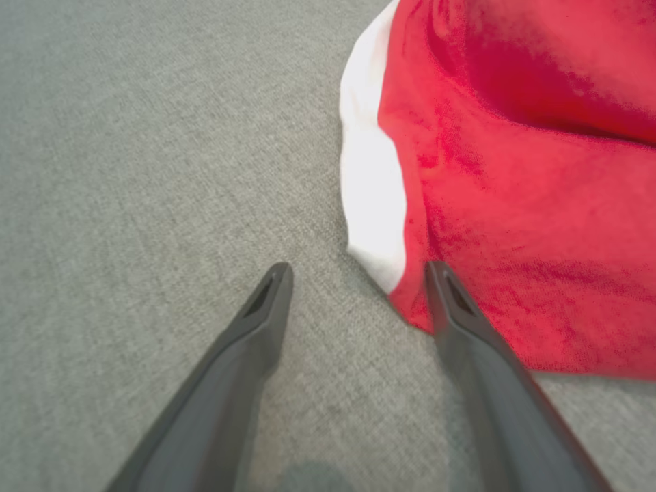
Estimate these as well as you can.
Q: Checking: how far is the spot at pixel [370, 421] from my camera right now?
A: Roughly 0.081 meters.
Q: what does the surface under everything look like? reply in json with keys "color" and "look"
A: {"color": "grey", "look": "flat with a fine texture"}
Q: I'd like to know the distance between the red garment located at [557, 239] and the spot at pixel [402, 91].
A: Roughly 0.078 meters.
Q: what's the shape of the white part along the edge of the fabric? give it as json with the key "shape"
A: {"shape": "curved strip"}
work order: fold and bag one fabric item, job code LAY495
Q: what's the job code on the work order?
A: the job code is LAY495.
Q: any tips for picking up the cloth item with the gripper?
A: pinch a fold or edge gently and lift slowly so it doesn't slip or snag.
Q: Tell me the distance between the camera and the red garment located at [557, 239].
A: Roughly 0.086 meters.
